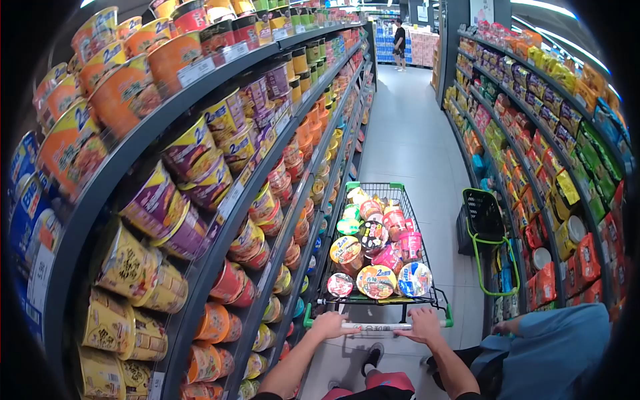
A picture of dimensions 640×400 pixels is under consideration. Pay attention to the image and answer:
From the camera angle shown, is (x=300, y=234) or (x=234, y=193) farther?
(x=300, y=234)

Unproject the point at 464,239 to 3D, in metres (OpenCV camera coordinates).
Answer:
(1.152, 0.242, 1.379)

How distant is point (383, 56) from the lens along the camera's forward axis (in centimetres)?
401.7

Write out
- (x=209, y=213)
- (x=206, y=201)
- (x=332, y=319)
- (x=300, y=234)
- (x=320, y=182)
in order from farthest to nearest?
(x=320, y=182), (x=300, y=234), (x=332, y=319), (x=209, y=213), (x=206, y=201)

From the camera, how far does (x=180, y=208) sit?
32.6cm

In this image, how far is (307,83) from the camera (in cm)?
78.3

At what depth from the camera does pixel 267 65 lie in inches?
23.59

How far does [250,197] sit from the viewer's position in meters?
0.520

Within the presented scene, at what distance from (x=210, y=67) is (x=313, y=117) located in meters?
0.700

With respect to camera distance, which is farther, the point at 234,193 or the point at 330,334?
the point at 330,334

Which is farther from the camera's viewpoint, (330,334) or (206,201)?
(330,334)

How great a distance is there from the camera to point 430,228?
174.4 centimetres

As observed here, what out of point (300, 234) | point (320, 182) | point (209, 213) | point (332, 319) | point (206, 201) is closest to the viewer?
point (206, 201)

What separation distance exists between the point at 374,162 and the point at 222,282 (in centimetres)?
211.1

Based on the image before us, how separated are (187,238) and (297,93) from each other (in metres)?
0.676

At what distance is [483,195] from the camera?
1.511 m

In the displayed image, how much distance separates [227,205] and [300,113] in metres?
0.476

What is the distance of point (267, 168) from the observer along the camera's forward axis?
58.1 centimetres

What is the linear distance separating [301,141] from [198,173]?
58.5 cm

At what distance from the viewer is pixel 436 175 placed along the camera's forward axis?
2194 millimetres

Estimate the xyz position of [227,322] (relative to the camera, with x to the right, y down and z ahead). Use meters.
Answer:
(-0.273, 0.323, 0.476)

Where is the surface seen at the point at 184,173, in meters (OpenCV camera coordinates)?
(-0.297, -0.078, 0.363)

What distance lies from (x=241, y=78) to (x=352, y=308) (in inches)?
63.23
